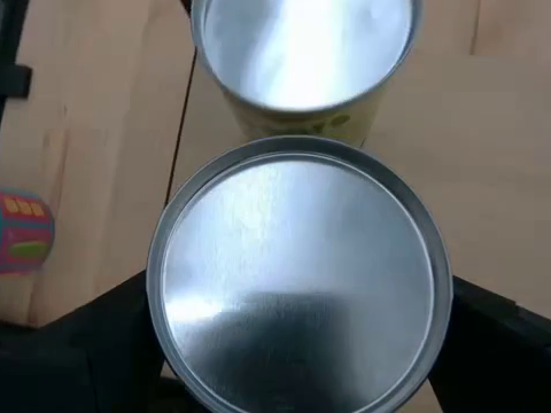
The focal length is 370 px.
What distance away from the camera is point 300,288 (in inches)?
3.07

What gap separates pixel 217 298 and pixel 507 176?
181 mm

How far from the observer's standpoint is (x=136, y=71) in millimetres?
270

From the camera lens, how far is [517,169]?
197 millimetres

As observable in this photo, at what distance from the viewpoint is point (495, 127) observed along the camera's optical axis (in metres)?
0.200

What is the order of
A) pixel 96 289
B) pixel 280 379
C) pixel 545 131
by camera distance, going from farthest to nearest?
1. pixel 96 289
2. pixel 545 131
3. pixel 280 379

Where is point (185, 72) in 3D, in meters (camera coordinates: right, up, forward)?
(-0.065, 0.097, 0.266)

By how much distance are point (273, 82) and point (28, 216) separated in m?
0.214

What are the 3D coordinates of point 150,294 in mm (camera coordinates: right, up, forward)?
(-27, -19, 78)

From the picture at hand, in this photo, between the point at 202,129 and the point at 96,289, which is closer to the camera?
the point at 202,129

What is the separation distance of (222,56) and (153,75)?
0.596 ft

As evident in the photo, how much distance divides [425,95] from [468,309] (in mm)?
157

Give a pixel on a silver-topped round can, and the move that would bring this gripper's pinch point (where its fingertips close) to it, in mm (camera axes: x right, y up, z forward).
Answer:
(299, 279), offset (0, 4, -31)

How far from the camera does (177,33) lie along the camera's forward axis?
0.270 metres

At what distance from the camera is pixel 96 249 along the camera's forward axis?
25.9cm

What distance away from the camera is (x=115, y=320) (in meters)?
0.066

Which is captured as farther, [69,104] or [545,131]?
[69,104]

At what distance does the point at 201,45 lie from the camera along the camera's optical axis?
0.111 m
